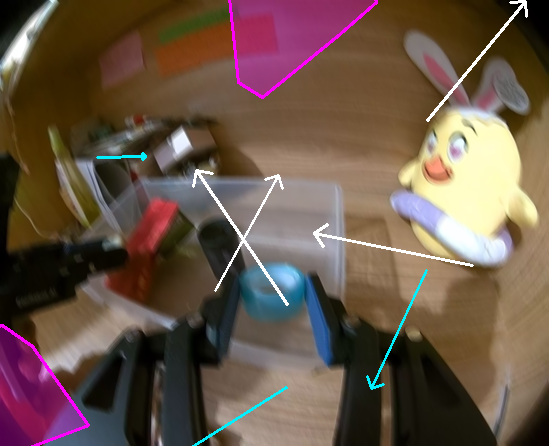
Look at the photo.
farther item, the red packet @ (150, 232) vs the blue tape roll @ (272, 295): the red packet
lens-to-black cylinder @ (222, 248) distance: 5.1 inches
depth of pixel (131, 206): 9.2 inches
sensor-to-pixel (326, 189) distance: 7.7 inches
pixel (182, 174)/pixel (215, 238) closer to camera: pixel (215, 238)
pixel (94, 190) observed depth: 9.7 inches
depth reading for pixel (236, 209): 9.6 inches
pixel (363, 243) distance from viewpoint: 9.2 inches
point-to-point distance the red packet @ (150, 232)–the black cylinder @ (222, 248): 5.1 inches
